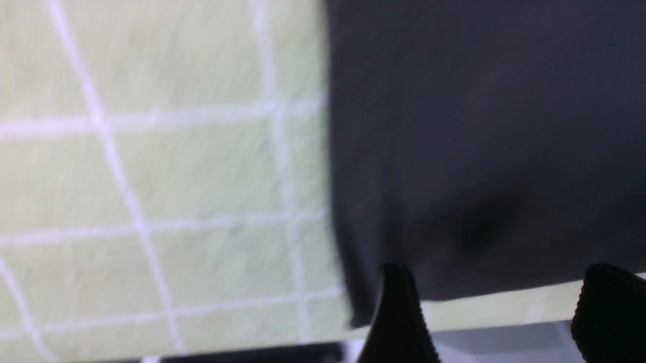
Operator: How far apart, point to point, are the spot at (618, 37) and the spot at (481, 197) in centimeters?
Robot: 6.0 centimetres
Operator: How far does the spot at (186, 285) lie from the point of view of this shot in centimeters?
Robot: 16.1 centimetres
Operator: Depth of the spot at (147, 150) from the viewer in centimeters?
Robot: 13.2 centimetres
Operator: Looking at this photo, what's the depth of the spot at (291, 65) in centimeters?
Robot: 12.4 centimetres
